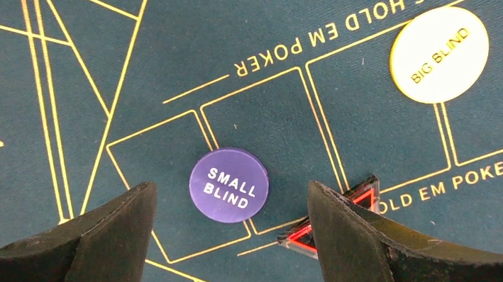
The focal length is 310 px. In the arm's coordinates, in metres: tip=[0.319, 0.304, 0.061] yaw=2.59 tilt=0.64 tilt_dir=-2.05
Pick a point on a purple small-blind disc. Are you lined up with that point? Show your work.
Purple small-blind disc: pixel (228, 175)
Going straight down, the gripper lands at: (233, 183)
Gap right in the picture ≈ -0.002 m
Gap up in the picture ≈ 0.006 m
Picture right, in the arm's axes = (cos(yaw), sin(yaw)) = (cos(2.59), sin(2.59)) = (-0.852, 0.524)
Picture up, in the arm's axes = (-sin(yaw), cos(yaw)) = (-0.524, -0.852)
Move = gap right * picture right + gap up * picture up = -0.002 * (-0.852, 0.524) + 0.006 * (-0.524, -0.852) = (-0.001, -0.006) m
Target = tip + move = (0.319, 0.304) + (-0.001, -0.006) = (0.318, 0.298) m
Length of the move = sqrt((-0.001)^2 + (-0.006)^2) = 0.006 m
Lined up (within 0.02 m)? 0.006 < 0.02, so yes
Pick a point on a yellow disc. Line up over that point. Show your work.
Yellow disc: pixel (439, 52)
Going straight down, the gripper lands at: (233, 183)
Gap right in the picture ≈ 0.108 m
Gap up in the picture ≈ 0.075 m
Picture right, in the arm's axes = (cos(yaw), sin(yaw)) = (cos(2.59), sin(2.59)) = (-0.852, 0.524)
Picture up, in the arm's axes = (-sin(yaw), cos(yaw)) = (-0.524, -0.852)
Move = gap right * picture right + gap up * picture up = 0.108 * (-0.852, 0.524) + 0.075 * (-0.524, -0.852) = (-0.131, -0.007) m
Target = tip + move = (0.319, 0.304) + (-0.131, -0.007) = (0.188, 0.297) m
Length of the move = sqrt((-0.131)^2 + (-0.007)^2) = 0.131 m
Lined up before the move (within 0.02 m)? 0.131 >= 0.02, so no
